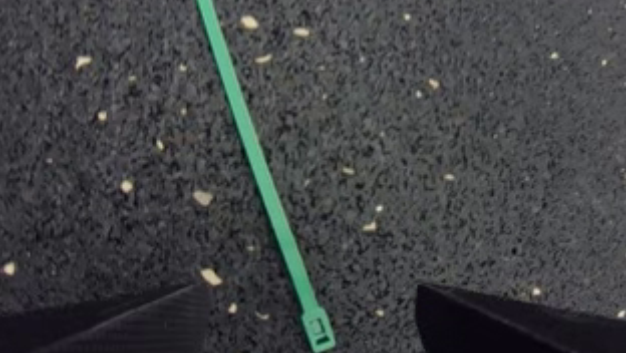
Determine the additional camera distance of pixel x=594, y=147 over pixel x=45, y=87.
A. 5 cm B. 10 cm
=> A.
distance camera pixel x=143, y=109
A. 3 cm B. 15 cm C. 5 cm D. 8 cm
=> B.
What is the distance between the camera and pixel x=374, y=103?
A. 4 cm B. 33 cm C. 17 cm D. 8 cm
=> C.
please estimate depth for pixel x=67, y=183
A. 27 cm B. 14 cm
=> B.
